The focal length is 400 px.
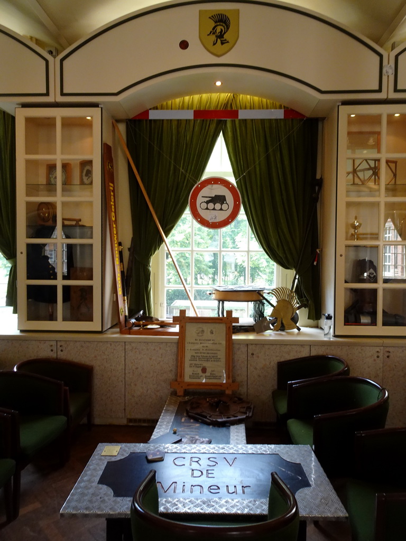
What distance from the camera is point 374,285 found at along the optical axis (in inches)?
141

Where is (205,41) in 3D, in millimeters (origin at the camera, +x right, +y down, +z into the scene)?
(25, -1954, 3381)

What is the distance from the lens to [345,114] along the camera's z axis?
137 inches

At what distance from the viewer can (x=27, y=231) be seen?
3.71 meters

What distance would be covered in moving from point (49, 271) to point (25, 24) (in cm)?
235

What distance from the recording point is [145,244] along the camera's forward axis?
414 cm

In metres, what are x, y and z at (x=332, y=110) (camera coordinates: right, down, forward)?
(1.21, -1.49, 3.68)

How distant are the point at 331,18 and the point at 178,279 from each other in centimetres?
279

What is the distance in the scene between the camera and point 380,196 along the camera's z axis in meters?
3.54

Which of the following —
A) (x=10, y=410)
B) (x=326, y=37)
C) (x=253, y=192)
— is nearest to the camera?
(x=10, y=410)

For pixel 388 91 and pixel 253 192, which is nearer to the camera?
pixel 388 91

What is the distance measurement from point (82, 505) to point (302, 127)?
3.71m

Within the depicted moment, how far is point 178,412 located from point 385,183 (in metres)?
2.66

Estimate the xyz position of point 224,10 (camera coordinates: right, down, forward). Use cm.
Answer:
(18, -219, 334)

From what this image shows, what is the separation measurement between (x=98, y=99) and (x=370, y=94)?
2.37 meters

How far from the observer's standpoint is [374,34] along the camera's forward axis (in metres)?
3.74

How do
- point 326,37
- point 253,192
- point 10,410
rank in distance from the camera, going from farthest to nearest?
point 253,192 > point 326,37 > point 10,410

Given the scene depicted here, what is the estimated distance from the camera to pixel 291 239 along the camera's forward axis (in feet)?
13.2

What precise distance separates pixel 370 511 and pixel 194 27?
3.64m

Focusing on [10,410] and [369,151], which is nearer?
[10,410]

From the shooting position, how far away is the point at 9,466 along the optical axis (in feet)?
7.45

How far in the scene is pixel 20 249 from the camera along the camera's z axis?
3699 millimetres
